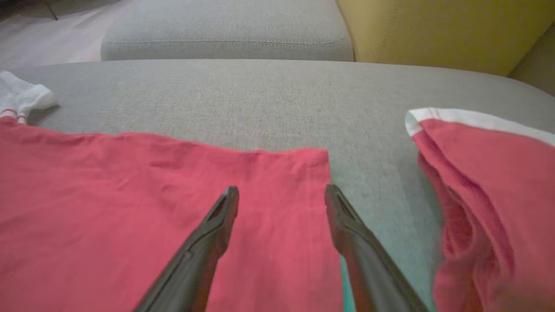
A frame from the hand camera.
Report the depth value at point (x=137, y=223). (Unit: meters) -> roughly 0.130m
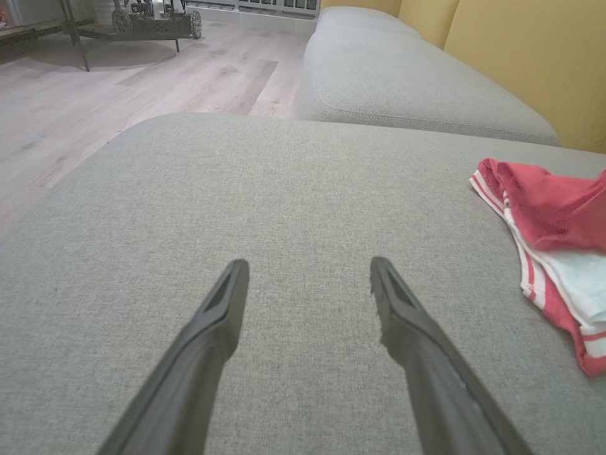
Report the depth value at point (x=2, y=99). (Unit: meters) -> roughly 1.345m
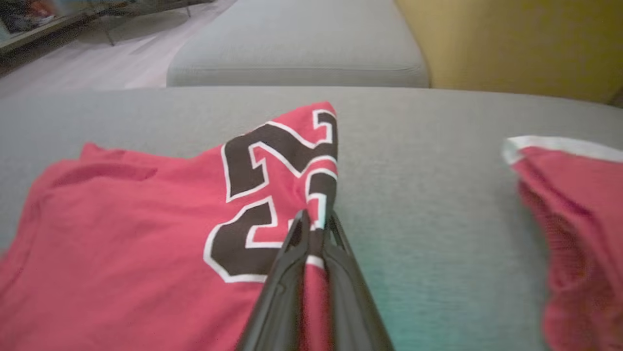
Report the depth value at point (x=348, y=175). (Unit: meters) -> roughly 0.194m
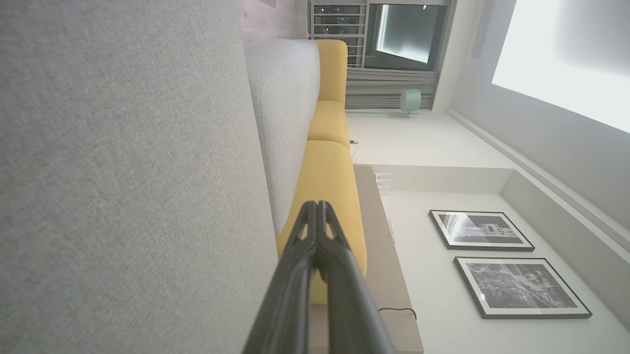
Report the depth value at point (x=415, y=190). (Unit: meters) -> roughly 2.292m
